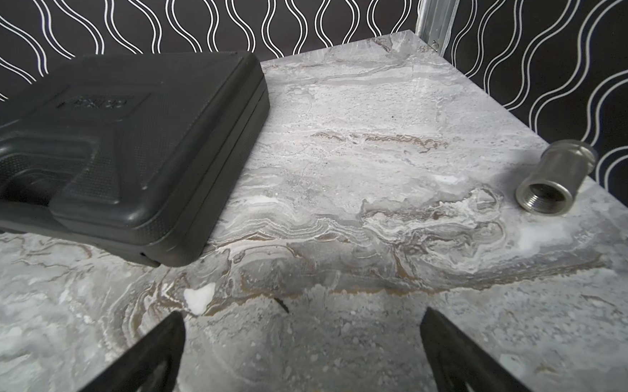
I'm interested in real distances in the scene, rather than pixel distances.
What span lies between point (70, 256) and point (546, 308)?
33.3cm

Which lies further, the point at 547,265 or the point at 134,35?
the point at 134,35

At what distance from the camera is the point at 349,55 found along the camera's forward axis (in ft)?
1.158

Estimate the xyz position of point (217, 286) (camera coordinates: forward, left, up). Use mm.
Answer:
(165, 67, -58)

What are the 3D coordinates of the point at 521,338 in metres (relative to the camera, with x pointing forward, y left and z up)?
(0.136, -0.113, -0.072)

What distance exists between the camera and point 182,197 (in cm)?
15.0

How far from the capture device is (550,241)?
0.166m

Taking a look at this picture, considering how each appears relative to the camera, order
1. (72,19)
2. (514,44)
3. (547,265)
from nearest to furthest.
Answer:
(547,265) → (514,44) → (72,19)

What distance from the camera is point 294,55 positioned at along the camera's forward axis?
37.3cm

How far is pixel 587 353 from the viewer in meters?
0.130

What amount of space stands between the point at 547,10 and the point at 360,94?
0.579ft

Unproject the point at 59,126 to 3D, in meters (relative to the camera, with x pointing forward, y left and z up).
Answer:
(0.179, 0.198, 0.050)

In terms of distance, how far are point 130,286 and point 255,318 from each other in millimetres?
97

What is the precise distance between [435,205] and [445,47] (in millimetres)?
304

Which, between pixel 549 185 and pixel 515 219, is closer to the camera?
pixel 549 185

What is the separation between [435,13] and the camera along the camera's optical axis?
1.204ft

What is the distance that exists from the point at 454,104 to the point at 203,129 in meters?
0.255

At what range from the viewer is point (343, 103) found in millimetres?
279

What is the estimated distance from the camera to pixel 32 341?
153 millimetres

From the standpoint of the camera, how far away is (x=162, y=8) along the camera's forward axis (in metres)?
0.333

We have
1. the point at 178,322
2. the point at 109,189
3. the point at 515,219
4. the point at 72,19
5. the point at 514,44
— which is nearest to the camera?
the point at 178,322

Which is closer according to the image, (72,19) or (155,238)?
(155,238)

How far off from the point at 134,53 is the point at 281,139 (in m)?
0.314
